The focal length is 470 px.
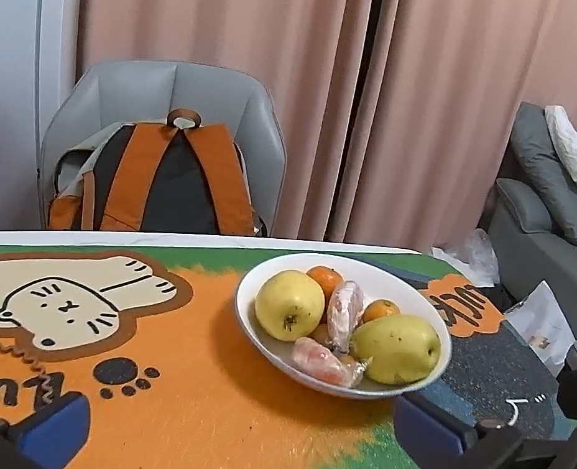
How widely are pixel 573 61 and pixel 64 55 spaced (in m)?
2.260

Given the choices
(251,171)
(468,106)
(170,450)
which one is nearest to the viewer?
(170,450)

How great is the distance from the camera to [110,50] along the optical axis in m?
1.367

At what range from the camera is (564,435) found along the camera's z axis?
0.373 m

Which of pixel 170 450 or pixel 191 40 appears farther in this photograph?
pixel 191 40

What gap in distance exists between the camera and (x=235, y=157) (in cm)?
82.4

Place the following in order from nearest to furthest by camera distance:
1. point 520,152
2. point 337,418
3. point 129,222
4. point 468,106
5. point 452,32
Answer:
point 337,418
point 129,222
point 452,32
point 468,106
point 520,152

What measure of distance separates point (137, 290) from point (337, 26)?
1.361m

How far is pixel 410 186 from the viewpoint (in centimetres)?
193.4

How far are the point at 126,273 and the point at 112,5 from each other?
3.943 ft

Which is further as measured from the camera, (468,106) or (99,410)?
(468,106)

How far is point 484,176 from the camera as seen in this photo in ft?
6.759

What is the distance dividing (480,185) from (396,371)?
1948mm

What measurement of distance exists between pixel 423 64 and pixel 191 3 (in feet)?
2.903

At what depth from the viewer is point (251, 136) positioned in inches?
34.85

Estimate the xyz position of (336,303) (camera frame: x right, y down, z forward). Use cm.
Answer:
(4.3, 6.0, 40.5)

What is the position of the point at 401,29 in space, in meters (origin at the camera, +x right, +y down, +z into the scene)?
(0.431, -0.766, 1.570)

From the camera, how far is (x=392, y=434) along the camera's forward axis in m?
0.348

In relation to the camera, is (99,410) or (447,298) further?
(447,298)

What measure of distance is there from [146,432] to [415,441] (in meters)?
0.250

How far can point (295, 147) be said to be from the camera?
1.733 m

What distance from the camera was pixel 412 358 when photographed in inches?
14.01

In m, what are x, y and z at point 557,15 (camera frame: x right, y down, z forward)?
(1.295, -1.069, 1.757)
